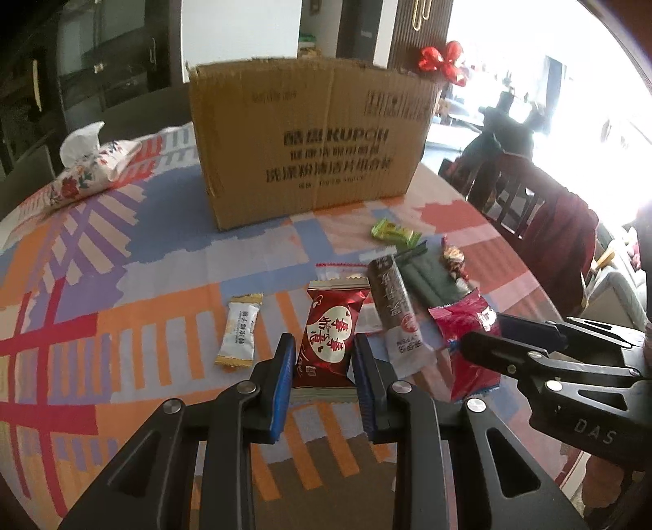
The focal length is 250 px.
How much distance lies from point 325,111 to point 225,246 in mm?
146

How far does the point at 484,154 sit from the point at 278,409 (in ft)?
1.963

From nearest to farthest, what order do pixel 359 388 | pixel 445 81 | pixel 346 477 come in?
1. pixel 359 388
2. pixel 346 477
3. pixel 445 81

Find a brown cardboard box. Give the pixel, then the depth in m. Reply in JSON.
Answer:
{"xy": [310, 135], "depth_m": 0.180}

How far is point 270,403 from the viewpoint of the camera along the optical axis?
0.241 ft

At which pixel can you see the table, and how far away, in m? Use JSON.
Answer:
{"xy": [122, 285], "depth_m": 0.177}

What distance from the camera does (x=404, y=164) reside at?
24.6 centimetres

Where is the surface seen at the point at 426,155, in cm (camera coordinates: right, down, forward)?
(103.4, -121.1, 214.3)

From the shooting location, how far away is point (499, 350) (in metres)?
0.098

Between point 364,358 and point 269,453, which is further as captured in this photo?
point 269,453

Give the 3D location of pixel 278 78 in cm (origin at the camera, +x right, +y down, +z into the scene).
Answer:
(-3.0, -13.7, 13.1)

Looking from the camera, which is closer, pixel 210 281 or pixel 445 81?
pixel 210 281

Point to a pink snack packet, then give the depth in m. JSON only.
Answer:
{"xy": [461, 322], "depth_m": 0.132}

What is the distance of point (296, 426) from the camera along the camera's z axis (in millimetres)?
132

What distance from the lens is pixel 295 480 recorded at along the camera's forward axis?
0.110 meters

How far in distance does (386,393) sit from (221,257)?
0.590ft

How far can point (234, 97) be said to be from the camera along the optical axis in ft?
0.428

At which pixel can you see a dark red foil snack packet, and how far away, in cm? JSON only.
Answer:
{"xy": [328, 338], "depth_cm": 11.3}

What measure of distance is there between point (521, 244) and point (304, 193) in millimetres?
541

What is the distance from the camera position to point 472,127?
2.226 metres

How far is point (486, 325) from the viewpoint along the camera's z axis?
12.4cm
